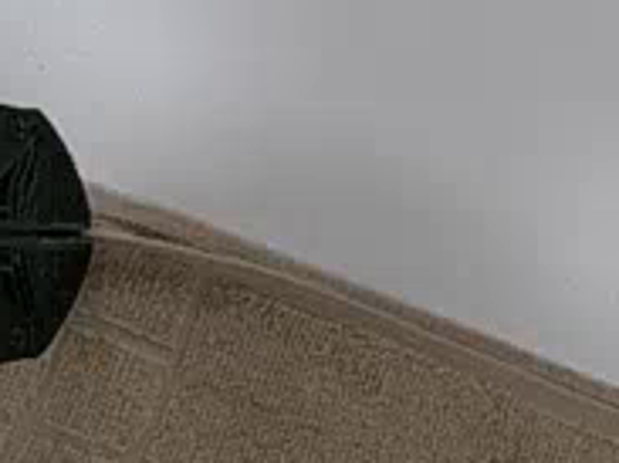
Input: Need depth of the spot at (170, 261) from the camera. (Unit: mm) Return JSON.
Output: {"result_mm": 227}
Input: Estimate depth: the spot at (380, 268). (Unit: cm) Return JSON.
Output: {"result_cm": 24.3}
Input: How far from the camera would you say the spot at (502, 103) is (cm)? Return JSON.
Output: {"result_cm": 28.0}
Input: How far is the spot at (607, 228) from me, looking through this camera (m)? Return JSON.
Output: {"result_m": 0.266}
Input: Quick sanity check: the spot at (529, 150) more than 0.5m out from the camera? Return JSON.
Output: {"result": false}
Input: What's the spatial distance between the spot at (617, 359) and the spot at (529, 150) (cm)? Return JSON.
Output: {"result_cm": 8.3}
